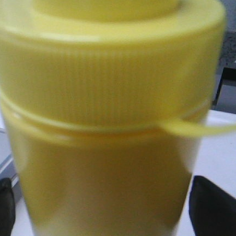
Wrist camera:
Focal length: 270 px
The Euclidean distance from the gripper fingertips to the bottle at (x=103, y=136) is 0.054 metres.
